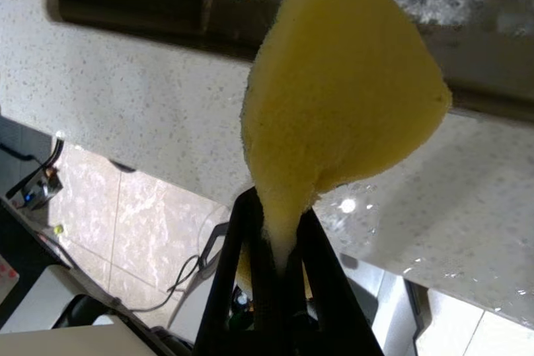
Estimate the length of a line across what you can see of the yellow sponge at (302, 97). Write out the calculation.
True size: about 4.2 cm
Endpoints: (259, 50), (372, 176)
Size in pixels = sqrt((372 - 259)^2 + (176 - 50)^2) = 169 px
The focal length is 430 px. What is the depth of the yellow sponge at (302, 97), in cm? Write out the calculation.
Depth = focal length * true size / size in pixels = 430 * 4.2 / 169 = 10.7 cm
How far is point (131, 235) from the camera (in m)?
1.65
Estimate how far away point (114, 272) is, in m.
1.74
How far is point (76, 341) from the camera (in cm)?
37.0
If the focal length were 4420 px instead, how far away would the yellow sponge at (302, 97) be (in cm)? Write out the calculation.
Depth = focal length * true size / size in pixels = 4420 * 4.2 / 169 = 109.8 cm
